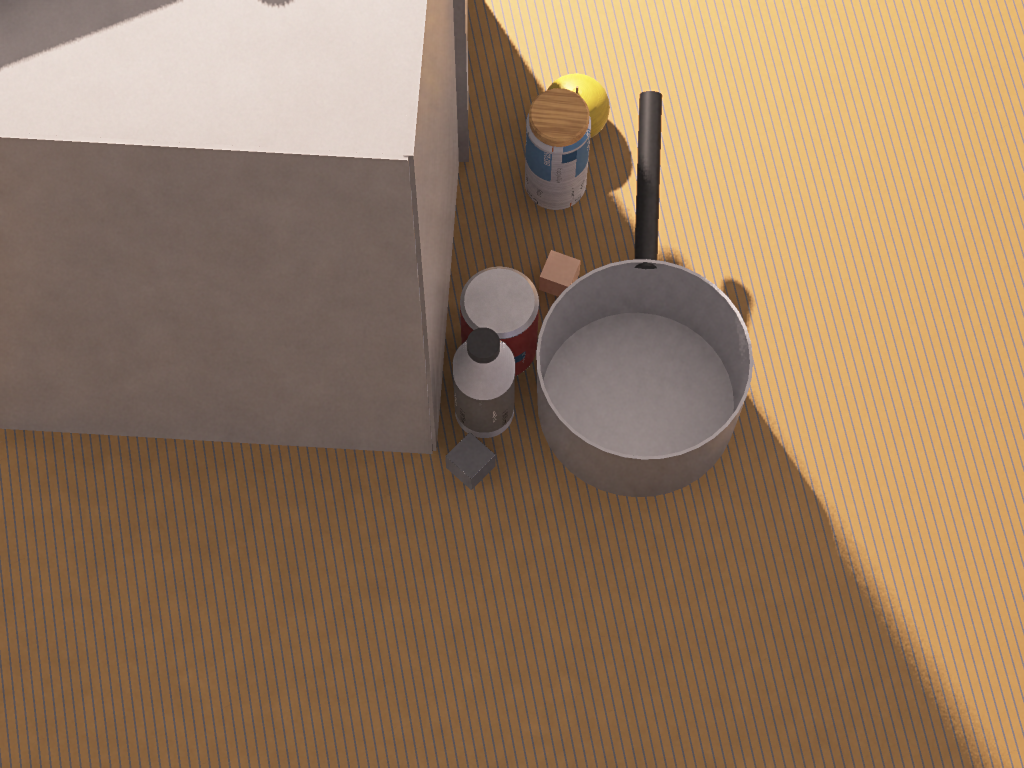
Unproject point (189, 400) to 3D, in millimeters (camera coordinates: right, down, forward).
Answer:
(-296, 15, 1930)

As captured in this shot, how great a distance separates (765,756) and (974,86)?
0.741 m

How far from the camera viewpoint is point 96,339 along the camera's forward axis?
71.11 inches

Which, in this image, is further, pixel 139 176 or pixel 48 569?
pixel 48 569

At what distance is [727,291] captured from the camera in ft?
6.859

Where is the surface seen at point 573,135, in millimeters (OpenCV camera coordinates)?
(58, -235, 1988)

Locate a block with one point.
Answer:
[470, 461]

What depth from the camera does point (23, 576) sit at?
197.7cm

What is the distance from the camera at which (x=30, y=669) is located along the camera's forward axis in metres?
1.944

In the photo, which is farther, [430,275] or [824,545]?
[824,545]

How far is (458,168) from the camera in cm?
213.8

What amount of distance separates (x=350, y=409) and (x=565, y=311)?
0.759 feet

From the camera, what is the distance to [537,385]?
1.980 m

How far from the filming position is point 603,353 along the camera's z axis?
6.760 feet

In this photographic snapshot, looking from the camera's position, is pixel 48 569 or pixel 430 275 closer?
pixel 430 275

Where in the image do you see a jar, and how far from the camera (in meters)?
[557,148], 2.002 meters

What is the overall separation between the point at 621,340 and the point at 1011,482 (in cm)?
39.9

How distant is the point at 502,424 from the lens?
6.605 ft

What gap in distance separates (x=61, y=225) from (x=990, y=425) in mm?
933
